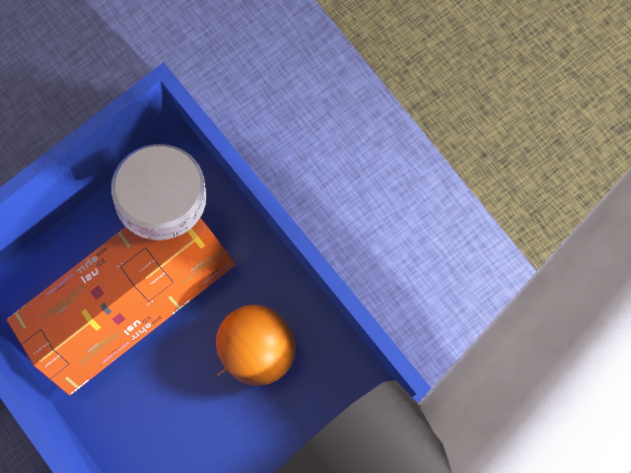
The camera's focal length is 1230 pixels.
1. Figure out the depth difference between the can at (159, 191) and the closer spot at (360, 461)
The additional distance from the camera to the can at (159, 191), beyond the spot at (360, 461), is 669 mm.
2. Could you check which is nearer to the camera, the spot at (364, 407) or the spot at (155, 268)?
Of the spot at (364, 407) and the spot at (155, 268), nearest the camera position is the spot at (364, 407).
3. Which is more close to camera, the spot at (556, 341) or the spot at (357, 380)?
Between the spot at (556, 341) and the spot at (357, 380), the one closer to the camera is the spot at (556, 341).
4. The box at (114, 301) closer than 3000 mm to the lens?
yes
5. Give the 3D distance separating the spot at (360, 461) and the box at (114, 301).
The straight-line distance between the spot at (360, 461) and the box at (114, 301) is 709 mm.
